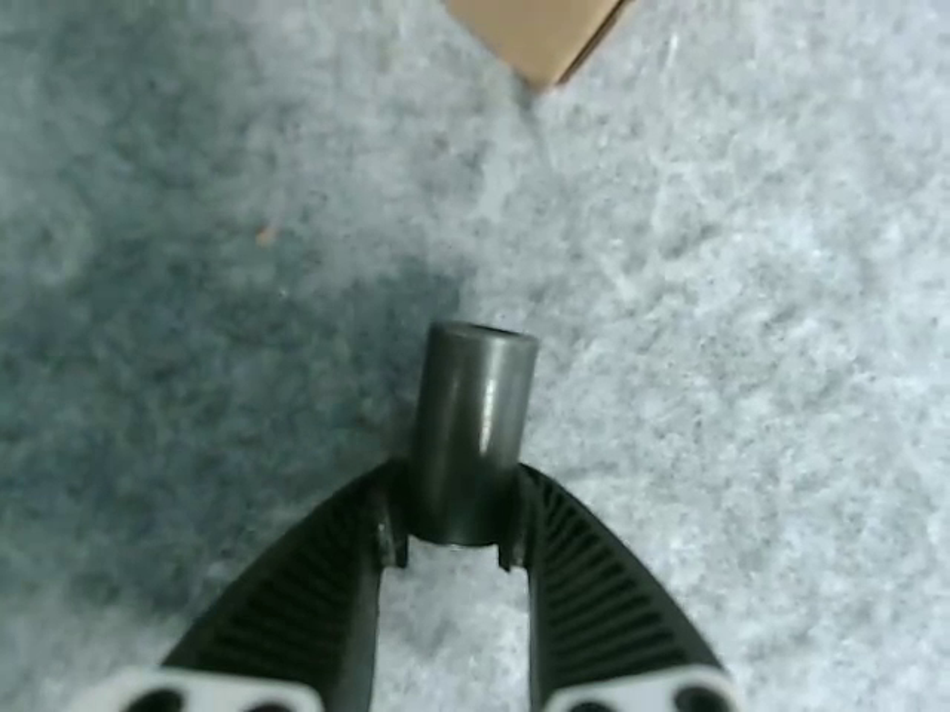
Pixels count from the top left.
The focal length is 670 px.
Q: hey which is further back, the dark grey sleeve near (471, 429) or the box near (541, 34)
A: The box is the farther one.
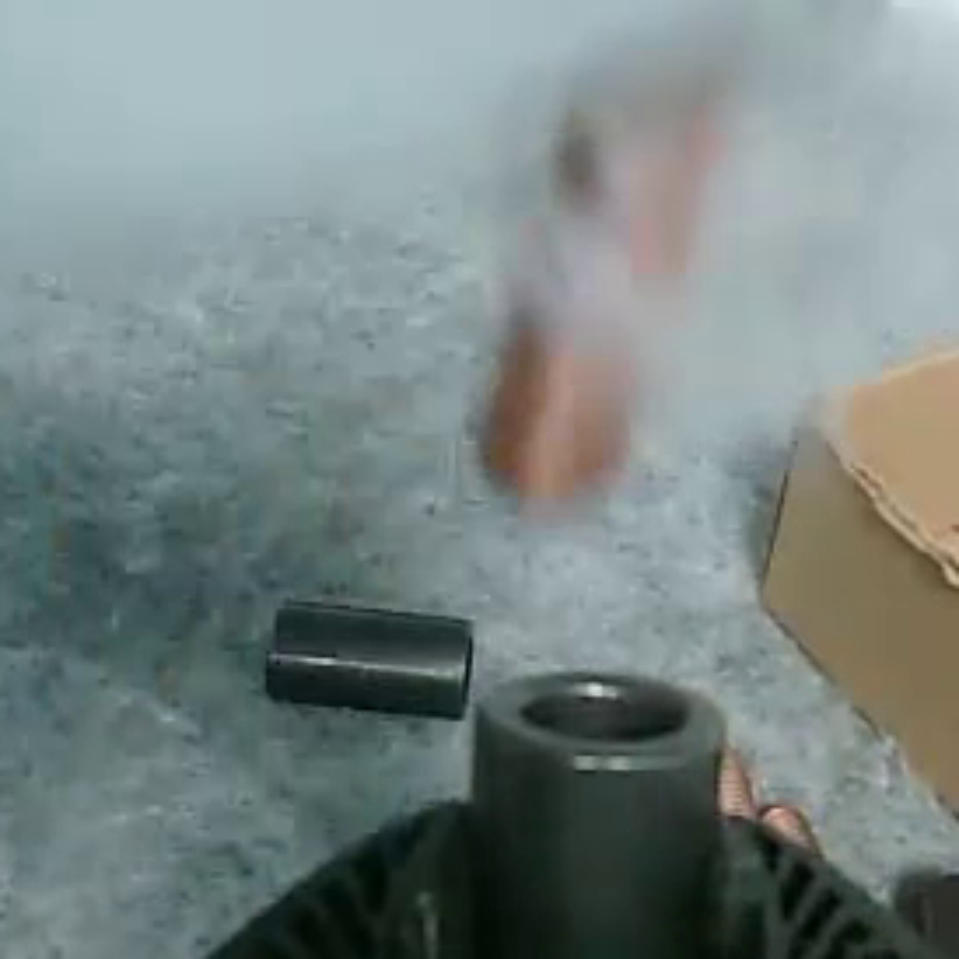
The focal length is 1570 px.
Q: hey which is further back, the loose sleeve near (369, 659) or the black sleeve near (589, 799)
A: The loose sleeve is the farther one.
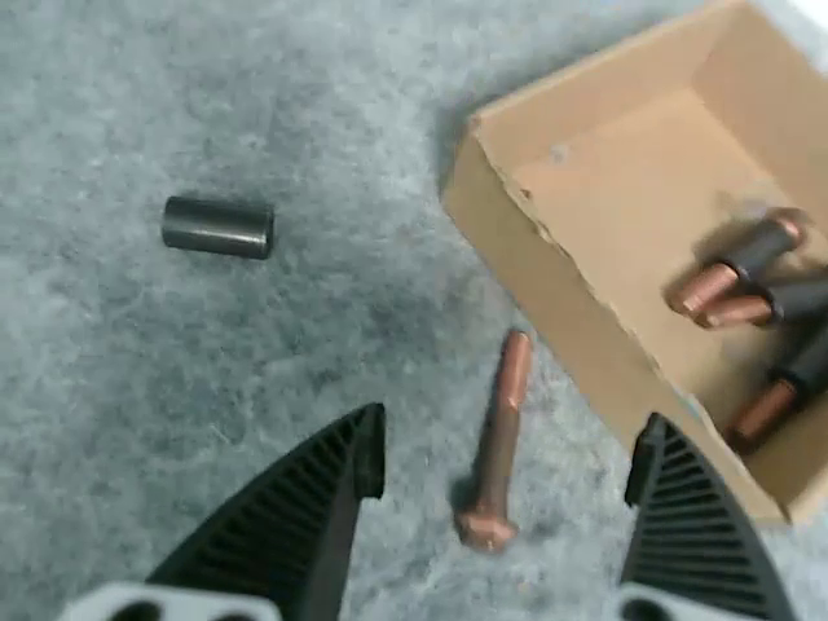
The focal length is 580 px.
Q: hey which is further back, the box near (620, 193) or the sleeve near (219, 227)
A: The box is the farther one.
